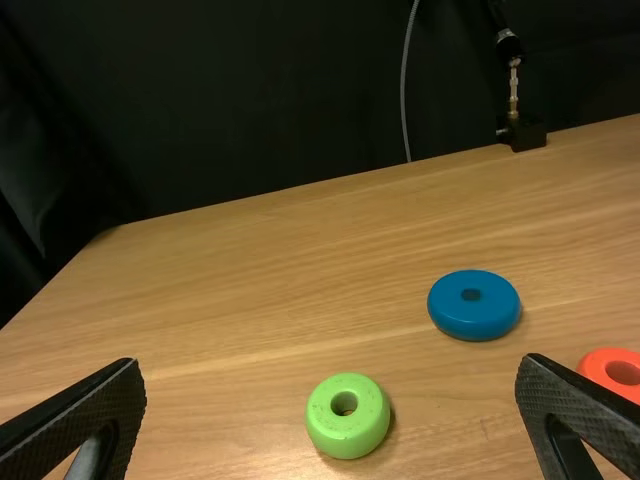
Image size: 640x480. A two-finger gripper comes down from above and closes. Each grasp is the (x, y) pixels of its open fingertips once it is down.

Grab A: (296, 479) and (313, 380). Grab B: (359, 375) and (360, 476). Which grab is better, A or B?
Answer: B

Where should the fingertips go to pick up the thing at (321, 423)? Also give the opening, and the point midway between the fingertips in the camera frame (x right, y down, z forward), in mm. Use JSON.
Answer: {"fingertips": [[292, 440], [406, 403]], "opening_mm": 74, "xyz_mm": [17, 114, 241]}

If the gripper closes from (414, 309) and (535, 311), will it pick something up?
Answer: Yes

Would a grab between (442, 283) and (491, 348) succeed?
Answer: Yes

